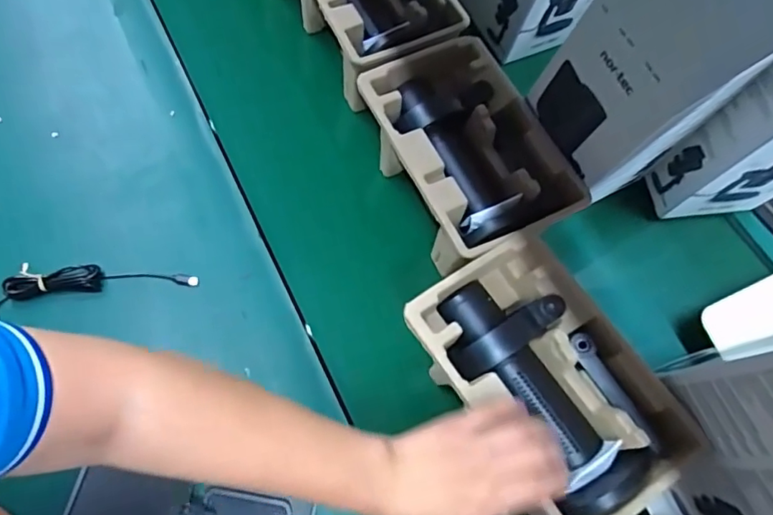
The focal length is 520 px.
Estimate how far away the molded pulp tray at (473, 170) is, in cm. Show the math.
Edge pixels: (415, 52), (517, 232)
True size ≈ 21.2 cm
Size in pixels = √((517 − 415)² + (232 − 52)²) = 207 px
Distance = focal length × true size ÷ size in pixels = 520 × 21.2 ÷ 207 = 53.3 cm
